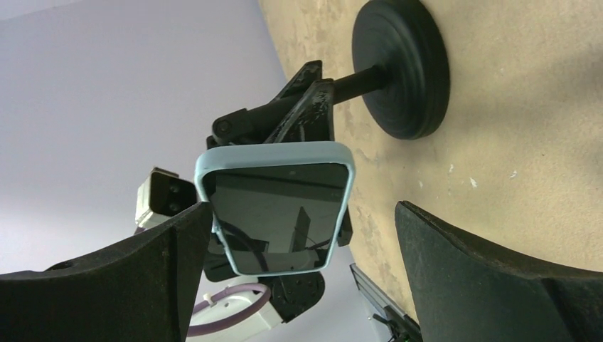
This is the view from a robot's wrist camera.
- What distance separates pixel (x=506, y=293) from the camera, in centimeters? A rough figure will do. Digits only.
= 7
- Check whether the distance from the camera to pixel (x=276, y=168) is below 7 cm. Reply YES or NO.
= NO
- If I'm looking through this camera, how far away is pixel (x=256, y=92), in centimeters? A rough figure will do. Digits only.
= 69
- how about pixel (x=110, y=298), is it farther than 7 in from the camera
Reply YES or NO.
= NO
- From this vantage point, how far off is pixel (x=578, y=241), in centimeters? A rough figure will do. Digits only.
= 15
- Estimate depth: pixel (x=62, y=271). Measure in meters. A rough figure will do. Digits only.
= 0.07
